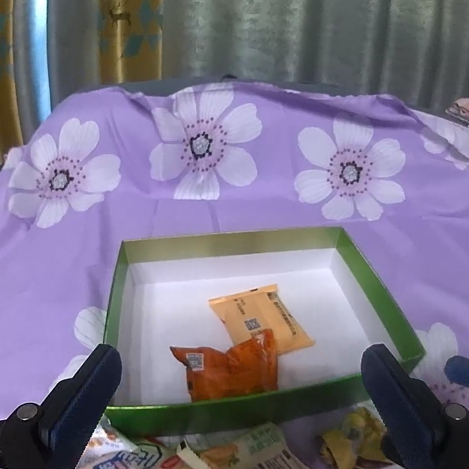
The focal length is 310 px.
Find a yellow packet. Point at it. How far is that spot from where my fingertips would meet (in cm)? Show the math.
Where the fingertips would meet: at (241, 339), depth ≈ 13.1 cm
Yellow packet: at (262, 320), depth ≈ 30.5 cm
Ahead = object depth - fingertip depth = 30.5 - 13.1 = 17.4 cm
Right of the fingertips ≈ 2.1 cm
Down from the fingertips ≈ 2.7 cm
Total distance = √(ahead² + right² + down²) = √(17.4² + 2.1² + 2.7²) = 17.7 cm
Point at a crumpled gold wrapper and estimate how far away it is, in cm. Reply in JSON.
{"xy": [350, 443], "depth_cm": 18.7}
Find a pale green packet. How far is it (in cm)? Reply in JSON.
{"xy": [260, 468], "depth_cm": 18.6}
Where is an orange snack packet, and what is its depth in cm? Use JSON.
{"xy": [229, 370], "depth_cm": 23.4}
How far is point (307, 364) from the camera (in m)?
0.30
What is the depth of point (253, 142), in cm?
55.2
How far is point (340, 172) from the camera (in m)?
0.57
